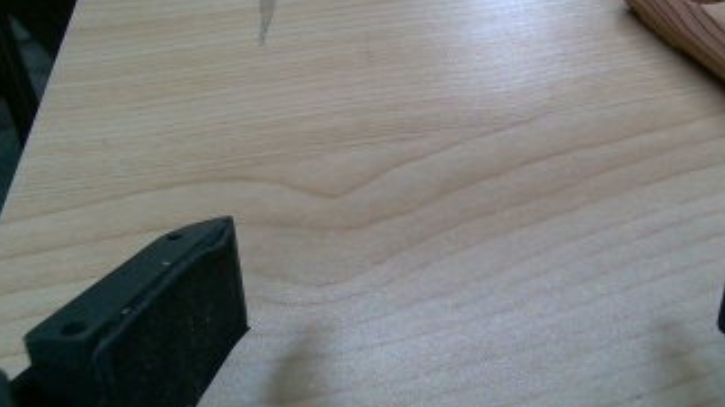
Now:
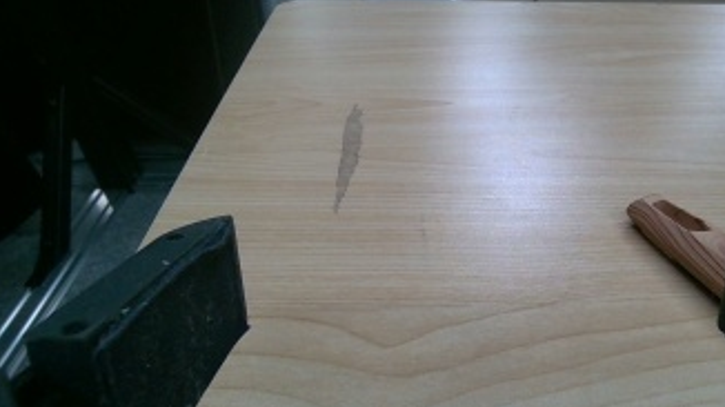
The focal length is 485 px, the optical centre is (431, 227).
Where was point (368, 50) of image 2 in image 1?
out of view
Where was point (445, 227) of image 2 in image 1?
[396, 45]
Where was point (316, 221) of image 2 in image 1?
[240, 59]
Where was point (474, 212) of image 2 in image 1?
[431, 21]
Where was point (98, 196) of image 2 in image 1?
hidden
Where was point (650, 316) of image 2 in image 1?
[648, 121]
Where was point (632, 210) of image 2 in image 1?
out of view
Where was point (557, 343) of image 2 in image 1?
[535, 167]
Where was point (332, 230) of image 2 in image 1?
[259, 68]
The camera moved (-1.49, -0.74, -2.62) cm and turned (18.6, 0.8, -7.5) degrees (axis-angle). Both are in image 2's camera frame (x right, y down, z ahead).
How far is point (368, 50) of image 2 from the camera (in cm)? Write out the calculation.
Match in image 1: out of view, so can't triangulate
Depth ~ 32.6 cm
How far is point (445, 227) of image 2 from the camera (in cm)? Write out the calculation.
Match in image 1: (396, 45)
Lens distortion: small
Without the rotation = (396, 45) rotated by (-18.6, -0.8, 7.5) degrees = (404, 207)
Shift in x = 404 - 445 = -41 px
Pixels from centre = 404 - 431 = -27 px
Depth = (focal length * move right - pixels from centre * move ahead) / shift = (485 * (-1.49) - (-27) * (-2.62)) / (-41) = (-722.65 - 70.74) / (-41) = -793.39 / (-41) = 19.4 cm
